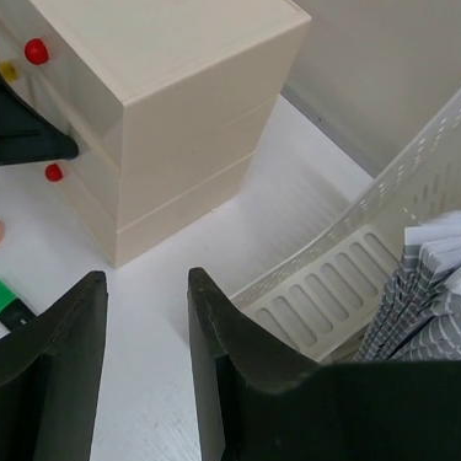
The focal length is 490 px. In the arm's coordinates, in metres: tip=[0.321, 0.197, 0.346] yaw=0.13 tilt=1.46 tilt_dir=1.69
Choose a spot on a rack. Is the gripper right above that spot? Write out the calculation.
Rack: pixel (457, 165)
Going straight down, the gripper lands at: (111, 446)
Gap right in the picture ≈ 0.291 m
Gap up in the picture ≈ 0.209 m
Picture right, in the arm's axes = (cos(yaw), sin(yaw)) = (cos(0.13), sin(0.13)) = (0.992, 0.130)
Picture up, in the arm's axes = (-sin(yaw), cos(yaw)) = (-0.130, 0.992)
Move = gap right · picture right + gap up · picture up = 0.291 · (0.992, 0.130) + 0.209 · (-0.130, 0.992) = (0.262, 0.245) m
New position = tip + move = (0.321, 0.197) + (0.262, 0.245) = (0.583, 0.442) m
Length of the move = √(0.262² + 0.245²) = 0.359 m
Lined up (within 0.02 m)? 0.359 ≥ 0.02, so no
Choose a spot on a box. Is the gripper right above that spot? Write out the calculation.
Box: pixel (138, 42)
Going straight down, the gripper lands at: (111, 446)
Gap right in the picture ≈ -0.003 m
Gap up in the picture ≈ 0.212 m
Picture right, in the arm's axes = (cos(yaw), sin(yaw)) = (cos(0.13), sin(0.13)) = (0.992, 0.130)
Picture up, in the arm's axes = (-sin(yaw), cos(yaw)) = (-0.130, 0.992)
Move = gap right · picture right + gap up · picture up = -0.003 · (0.992, 0.130) + 0.212 · (-0.130, 0.992) = (-0.031, 0.210) m
New position = tip + move = (0.321, 0.197) + (-0.031, 0.210) = (0.290, 0.407) m
Length of the move = √((-0.031)² + 0.210²) = 0.212 m
Lined up (within 0.02 m)? 0.212 ≥ 0.02, so no
